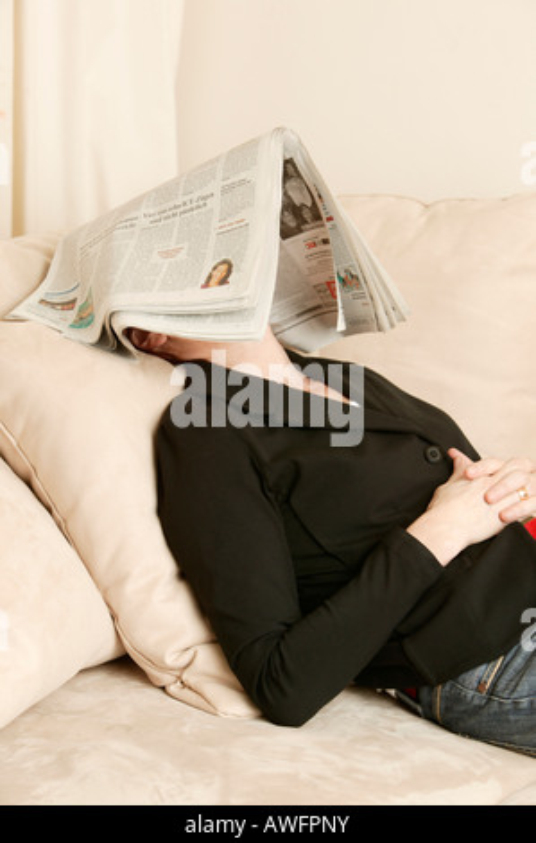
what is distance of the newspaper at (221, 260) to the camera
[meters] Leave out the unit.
1.563
